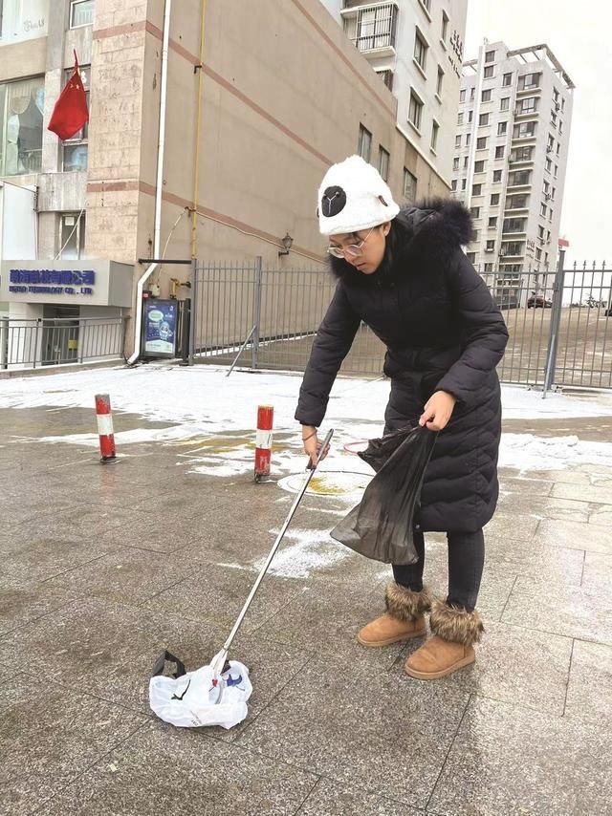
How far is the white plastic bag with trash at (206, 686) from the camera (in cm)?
215.6
